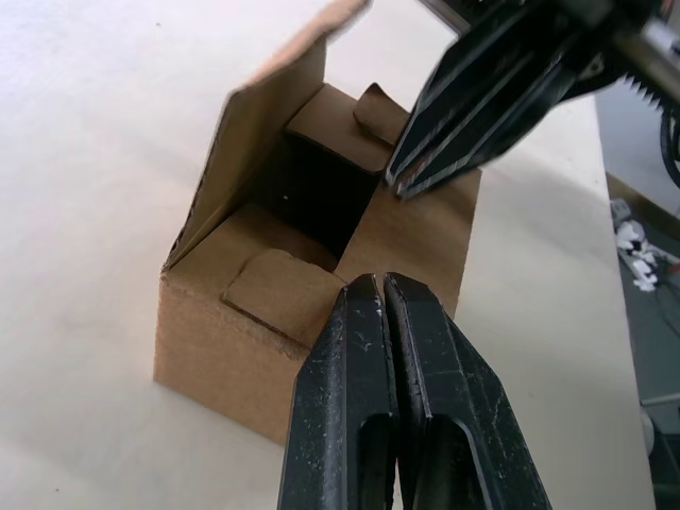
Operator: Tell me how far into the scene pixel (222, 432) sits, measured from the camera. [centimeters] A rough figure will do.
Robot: approximately 12cm
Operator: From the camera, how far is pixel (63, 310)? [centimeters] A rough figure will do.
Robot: approximately 13cm
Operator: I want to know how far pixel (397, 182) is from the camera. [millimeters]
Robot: approximately 109mm
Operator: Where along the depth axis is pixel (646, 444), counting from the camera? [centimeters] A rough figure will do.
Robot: approximately 19cm
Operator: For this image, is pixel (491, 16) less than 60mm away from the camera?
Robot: no
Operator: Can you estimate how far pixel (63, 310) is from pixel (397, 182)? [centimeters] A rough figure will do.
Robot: approximately 11cm
